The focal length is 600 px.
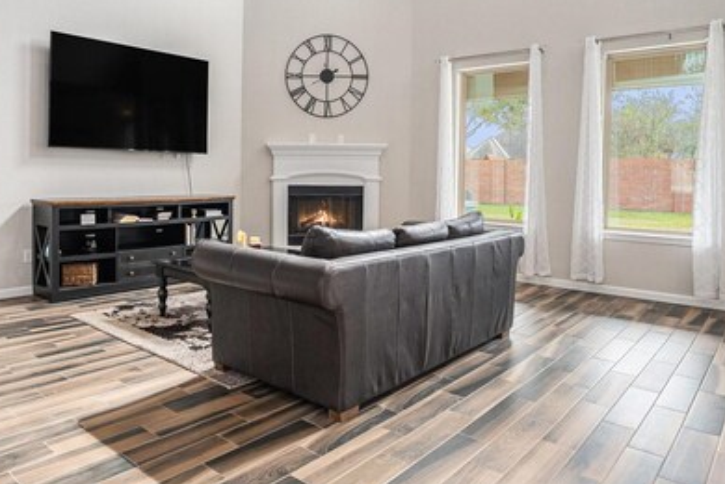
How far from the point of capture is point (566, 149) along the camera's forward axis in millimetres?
6052

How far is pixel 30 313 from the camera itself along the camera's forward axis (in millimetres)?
4327

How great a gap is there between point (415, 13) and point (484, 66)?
106 cm

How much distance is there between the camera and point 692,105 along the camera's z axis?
5.64m

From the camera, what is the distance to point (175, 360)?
346 cm

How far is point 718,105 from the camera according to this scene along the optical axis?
17.3ft

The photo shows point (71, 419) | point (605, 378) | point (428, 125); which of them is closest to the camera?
point (71, 419)

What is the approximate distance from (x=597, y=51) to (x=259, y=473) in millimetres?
5013

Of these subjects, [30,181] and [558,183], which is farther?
[558,183]

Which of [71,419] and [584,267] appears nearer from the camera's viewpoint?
[71,419]

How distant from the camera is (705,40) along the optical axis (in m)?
5.38

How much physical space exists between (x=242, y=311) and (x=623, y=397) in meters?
2.00

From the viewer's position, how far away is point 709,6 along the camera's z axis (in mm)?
5340

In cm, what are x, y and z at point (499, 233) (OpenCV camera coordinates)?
(86, -7, 408)

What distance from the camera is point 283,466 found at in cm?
238

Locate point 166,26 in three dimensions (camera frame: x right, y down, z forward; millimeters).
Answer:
(-2059, -2258, 5861)

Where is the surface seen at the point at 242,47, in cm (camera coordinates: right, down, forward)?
(-141, -227, 667)

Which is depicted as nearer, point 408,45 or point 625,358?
point 625,358

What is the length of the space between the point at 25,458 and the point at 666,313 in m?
4.80

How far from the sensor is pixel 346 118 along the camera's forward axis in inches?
271

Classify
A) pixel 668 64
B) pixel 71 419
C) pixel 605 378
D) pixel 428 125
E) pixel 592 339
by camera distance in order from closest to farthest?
pixel 71 419
pixel 605 378
pixel 592 339
pixel 668 64
pixel 428 125

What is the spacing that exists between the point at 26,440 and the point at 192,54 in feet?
15.6

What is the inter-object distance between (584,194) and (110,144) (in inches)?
176
